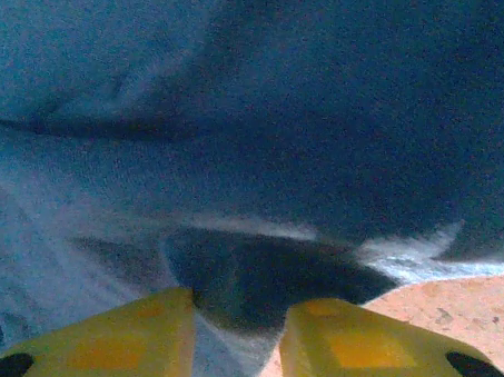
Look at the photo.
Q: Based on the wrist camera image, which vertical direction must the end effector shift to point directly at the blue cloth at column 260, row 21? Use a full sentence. Judging by the wrist camera, the tool tip reaches alignment with the blue cloth at column 260, row 21 by moving up.
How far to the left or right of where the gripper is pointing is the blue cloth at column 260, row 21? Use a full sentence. Measured left/right from the fingertips, the blue cloth at column 260, row 21 sits 0.5 cm right.
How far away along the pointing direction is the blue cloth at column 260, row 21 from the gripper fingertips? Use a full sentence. For the fingertips to be even with the blue cloth at column 260, row 21, the arm must advance 2.3 cm.
